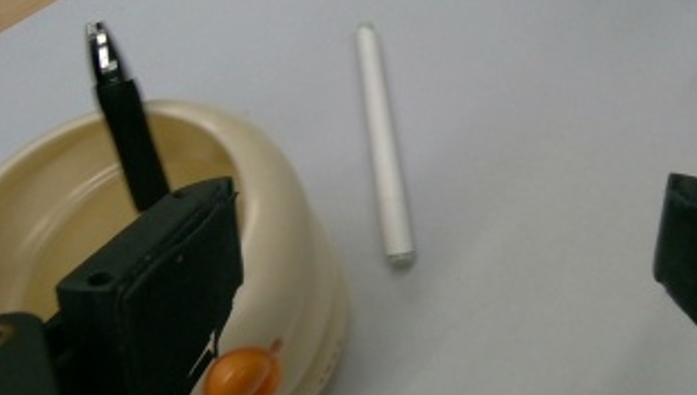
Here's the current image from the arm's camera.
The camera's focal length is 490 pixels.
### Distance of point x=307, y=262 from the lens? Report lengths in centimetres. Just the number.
14.1

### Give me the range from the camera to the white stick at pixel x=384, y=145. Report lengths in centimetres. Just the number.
24.0

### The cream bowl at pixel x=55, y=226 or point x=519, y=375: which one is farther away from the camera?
point x=519, y=375

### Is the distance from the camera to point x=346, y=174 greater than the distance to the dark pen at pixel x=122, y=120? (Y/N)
Y

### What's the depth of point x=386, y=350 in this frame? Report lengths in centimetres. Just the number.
20.6

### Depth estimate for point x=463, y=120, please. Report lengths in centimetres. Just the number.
25.3

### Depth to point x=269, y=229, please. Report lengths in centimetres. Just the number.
13.1

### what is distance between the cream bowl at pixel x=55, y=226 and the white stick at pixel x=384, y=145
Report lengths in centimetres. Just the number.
13.8

